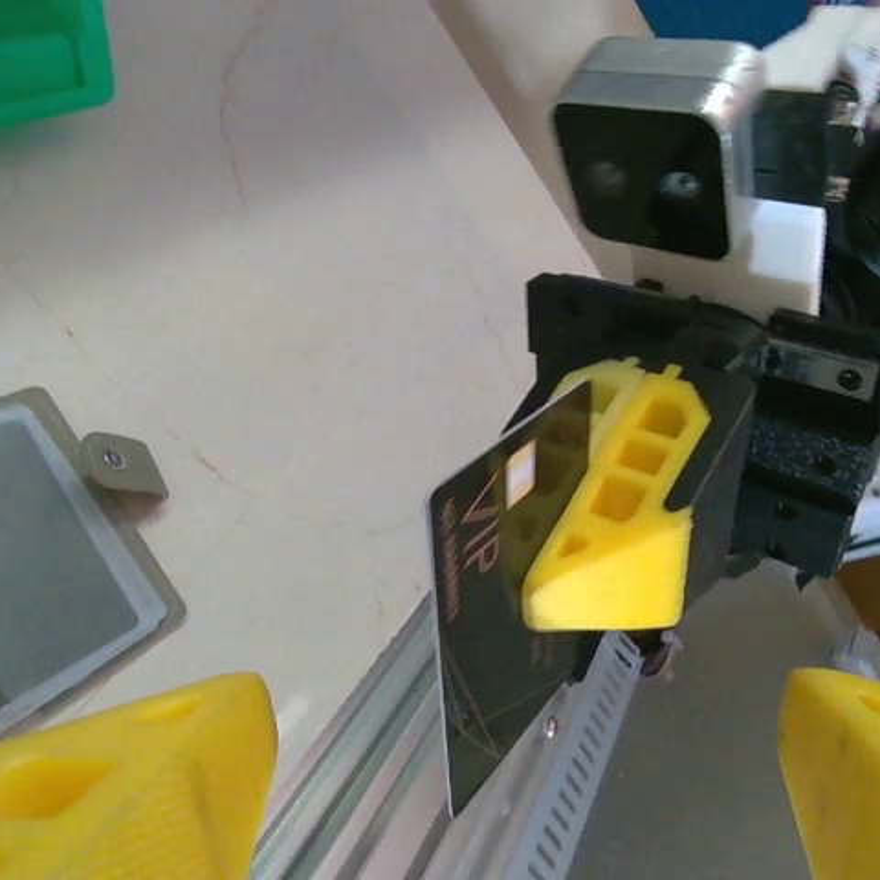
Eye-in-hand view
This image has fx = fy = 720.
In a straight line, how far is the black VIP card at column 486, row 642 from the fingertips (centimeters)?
5.2 cm
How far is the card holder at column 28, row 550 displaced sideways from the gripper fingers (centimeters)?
16.9 cm to the left
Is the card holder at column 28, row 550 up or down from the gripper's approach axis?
down
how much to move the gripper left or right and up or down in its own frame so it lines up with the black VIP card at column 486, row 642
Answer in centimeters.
0.7 cm to the left, then 2.8 cm down
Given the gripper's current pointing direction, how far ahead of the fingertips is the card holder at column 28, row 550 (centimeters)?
13.4 cm
